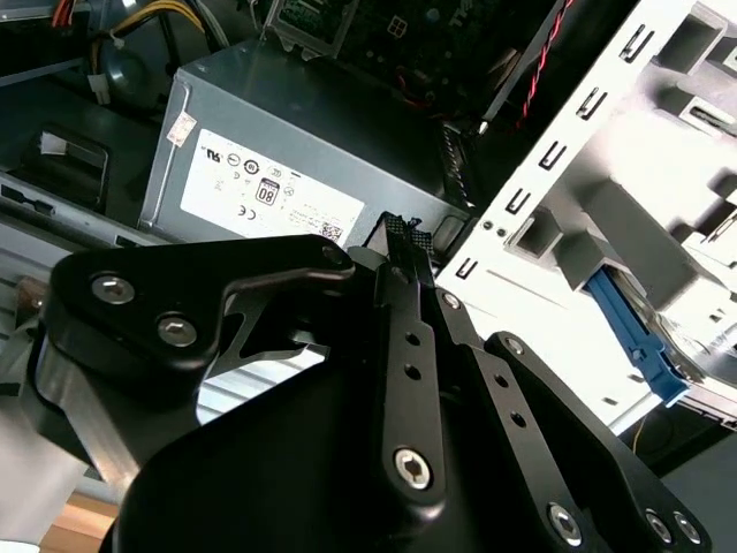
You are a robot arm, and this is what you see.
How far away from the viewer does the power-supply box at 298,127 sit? 0.192 meters
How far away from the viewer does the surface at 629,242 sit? 0.298 meters
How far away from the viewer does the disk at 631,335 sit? 0.298 meters
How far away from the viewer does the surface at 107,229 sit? 0.212 meters
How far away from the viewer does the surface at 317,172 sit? 0.201 meters
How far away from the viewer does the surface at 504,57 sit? 0.230 meters
